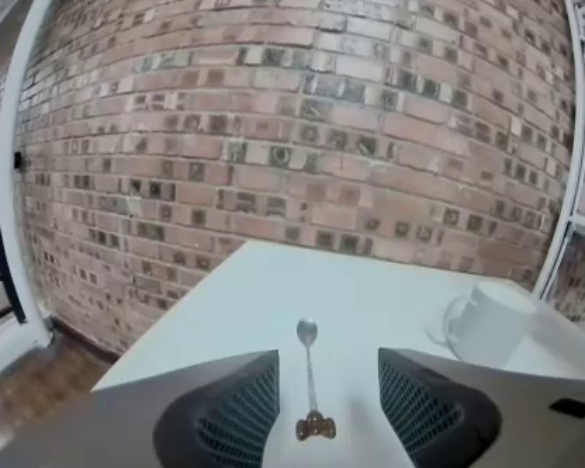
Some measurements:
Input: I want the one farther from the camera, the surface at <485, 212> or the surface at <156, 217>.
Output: the surface at <156, 217>
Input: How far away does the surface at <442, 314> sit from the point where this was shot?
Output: 11.5 inches
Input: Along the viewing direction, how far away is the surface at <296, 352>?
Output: 8.3 inches
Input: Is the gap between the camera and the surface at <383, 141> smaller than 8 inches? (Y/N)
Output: N
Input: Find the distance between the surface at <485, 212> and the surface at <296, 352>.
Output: 23.5 inches
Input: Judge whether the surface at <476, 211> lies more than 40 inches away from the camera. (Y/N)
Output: N
